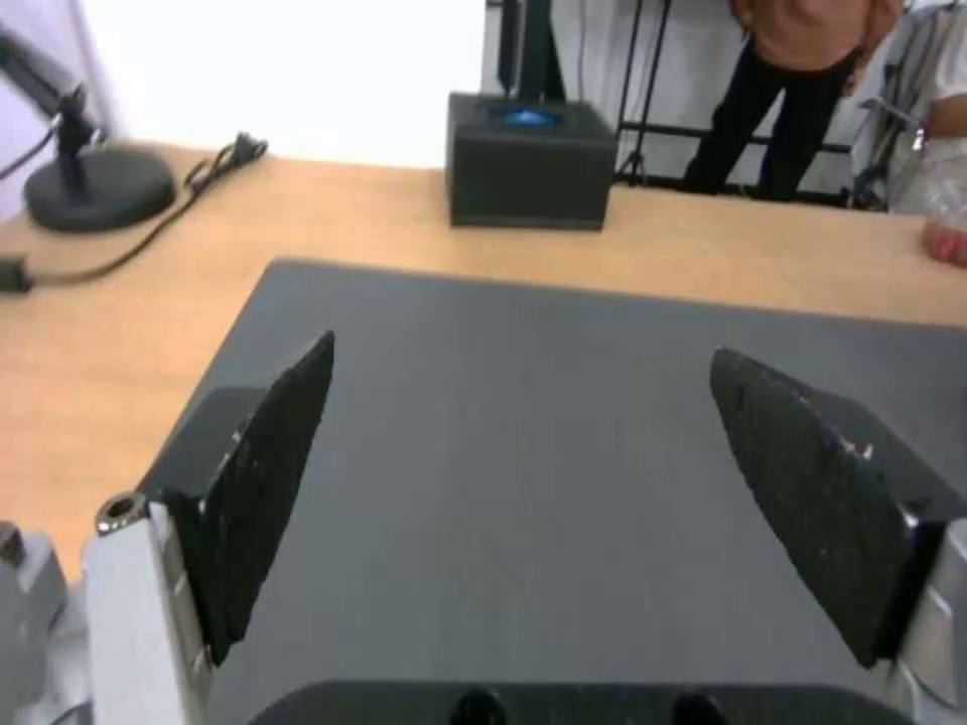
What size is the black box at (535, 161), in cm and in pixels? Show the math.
Real span ~ 20.6 cm
Edge pixels: (446, 159), (613, 164)
Span in pixels = sqrt((613 - 446)**2 + (164 - 159)**2) = 167 px
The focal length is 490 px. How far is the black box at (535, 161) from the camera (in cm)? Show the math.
Depth = focal length * real span / span in pixels = 490 * 20.6 / 167 = 60.4 cm
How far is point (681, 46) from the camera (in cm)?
269.9
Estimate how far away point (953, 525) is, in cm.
7.1
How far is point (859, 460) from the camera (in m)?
0.081
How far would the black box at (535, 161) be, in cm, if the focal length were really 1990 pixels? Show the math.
Depth = focal length * real span / span in pixels = 1990 * 20.6 / 167 = 245.5 cm
